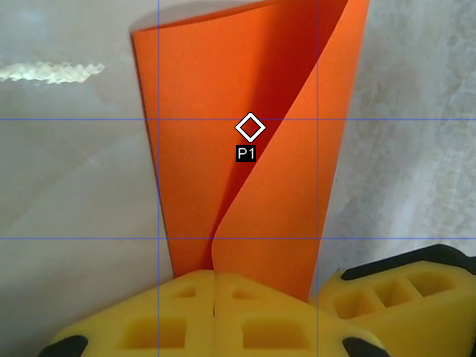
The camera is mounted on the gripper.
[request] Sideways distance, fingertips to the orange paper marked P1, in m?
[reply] 0.008 m right.
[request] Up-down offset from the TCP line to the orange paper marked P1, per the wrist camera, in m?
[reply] 0.034 m up.
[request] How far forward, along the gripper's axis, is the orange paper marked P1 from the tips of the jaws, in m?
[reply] 0.016 m.
